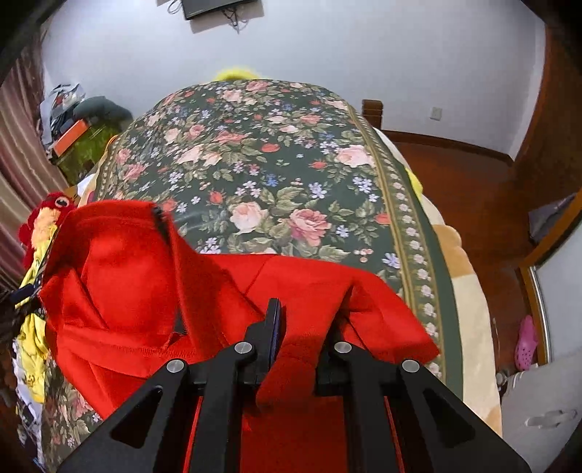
Input: If you measured from the camera, how much farther would the spot at column 183, row 89 be than the spot at column 308, row 214 (m)?
Output: 0.214 m
Input: How much more distant than the spot at column 211, row 396 is the spot at column 329, row 343 (m)?
Output: 0.031 m
Input: Distance between the spot at column 183, row 89 and the spot at column 423, row 87 please
Use m.
Output: 1.318 m
Input: I'd like the distance from the camera to the spot at column 288, row 243. Use m.
Output: 0.236 m
Input: Let me check the distance from the spot at column 371, row 264 to the spot at column 211, row 396. Use m.
Output: 0.191 m
Input: Which is the far one, the spot at column 423, row 87 or the spot at column 371, row 264?
Output: the spot at column 423, row 87
Input: How far is the spot at column 308, row 214 away from the spot at column 288, row 243 (m)?
Output: 0.051 m
